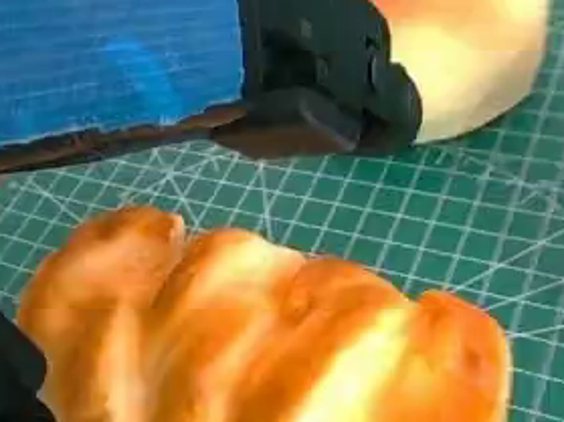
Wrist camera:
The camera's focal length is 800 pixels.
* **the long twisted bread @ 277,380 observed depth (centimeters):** 15.1
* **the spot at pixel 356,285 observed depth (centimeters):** 16.4
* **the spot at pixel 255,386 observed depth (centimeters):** 15.2
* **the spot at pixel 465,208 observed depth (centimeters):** 22.4
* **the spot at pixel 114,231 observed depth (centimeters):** 18.2
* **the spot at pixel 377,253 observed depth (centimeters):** 22.0
